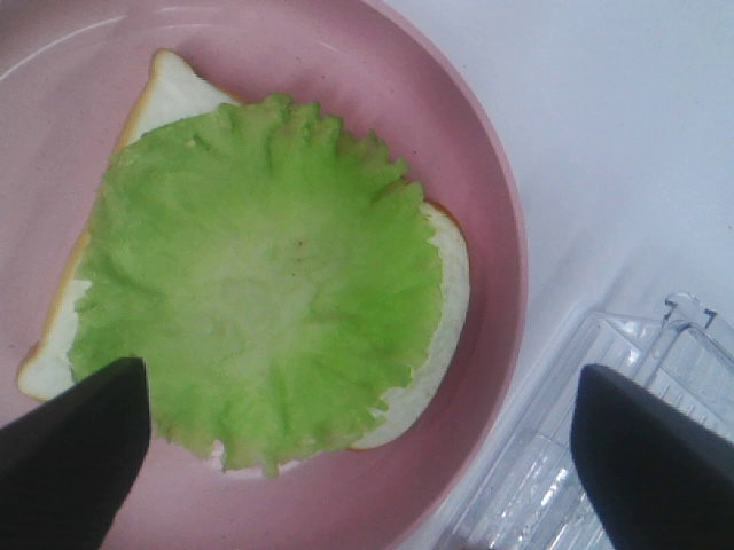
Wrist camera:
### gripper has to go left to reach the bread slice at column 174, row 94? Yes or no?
Yes

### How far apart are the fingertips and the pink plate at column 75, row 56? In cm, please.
My estimate: 13.2cm.

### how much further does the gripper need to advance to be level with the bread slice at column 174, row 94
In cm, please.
Close to 7.2cm.

